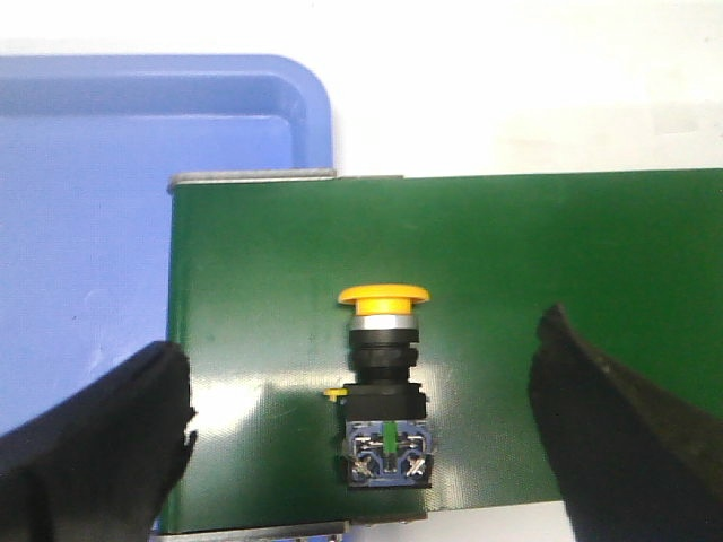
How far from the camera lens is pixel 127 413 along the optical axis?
0.085 meters

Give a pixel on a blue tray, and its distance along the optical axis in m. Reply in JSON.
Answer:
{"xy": [112, 226], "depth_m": 0.318}

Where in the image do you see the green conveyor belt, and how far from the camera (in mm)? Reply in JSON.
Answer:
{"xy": [542, 247], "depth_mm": 263}

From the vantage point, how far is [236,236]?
255 millimetres

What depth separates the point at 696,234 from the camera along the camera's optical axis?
0.270 metres

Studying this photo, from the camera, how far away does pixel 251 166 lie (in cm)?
33.1

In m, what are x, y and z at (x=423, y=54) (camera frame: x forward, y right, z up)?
(0.366, 0.040, 0.126)

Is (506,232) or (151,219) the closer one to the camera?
(506,232)

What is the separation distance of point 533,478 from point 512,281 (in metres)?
0.084

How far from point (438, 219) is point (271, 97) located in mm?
134

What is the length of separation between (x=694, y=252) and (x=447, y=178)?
12.2 centimetres

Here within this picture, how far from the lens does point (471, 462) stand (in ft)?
0.771

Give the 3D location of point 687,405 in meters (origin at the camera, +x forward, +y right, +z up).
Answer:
(0.078, 0.045, -0.022)

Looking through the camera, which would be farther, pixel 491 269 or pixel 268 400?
pixel 491 269

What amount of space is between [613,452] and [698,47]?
0.391 m

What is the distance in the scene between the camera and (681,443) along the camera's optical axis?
0.231ft

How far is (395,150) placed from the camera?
0.345 metres

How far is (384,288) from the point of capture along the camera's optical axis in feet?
0.774

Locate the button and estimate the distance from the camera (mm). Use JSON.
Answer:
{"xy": [385, 383], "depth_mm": 222}

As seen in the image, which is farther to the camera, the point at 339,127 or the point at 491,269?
the point at 339,127
